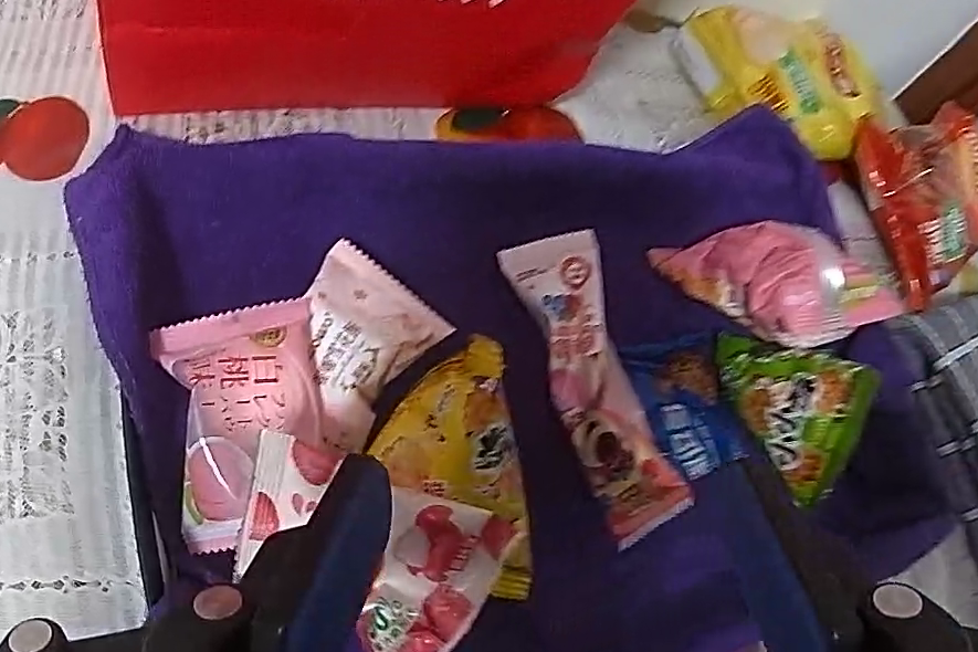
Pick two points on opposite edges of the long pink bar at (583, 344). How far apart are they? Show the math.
Physical size: about 12.3 cm
Endpoints: (543, 241), (654, 527)
Apparent size = sqrt((654 - 543)^2 + (527 - 241)^2) = 307 px
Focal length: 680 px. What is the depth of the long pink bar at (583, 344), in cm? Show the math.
Distance from the camera = focal length * physical size / apparent size = 680 * 12.3 / 307 = 27.2 cm
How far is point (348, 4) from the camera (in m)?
0.234
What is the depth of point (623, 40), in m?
0.417
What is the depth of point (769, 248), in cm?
29.4
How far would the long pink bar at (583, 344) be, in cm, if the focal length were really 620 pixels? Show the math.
Distance from the camera = focal length * physical size / apparent size = 620 * 12.3 / 307 = 24.8 cm
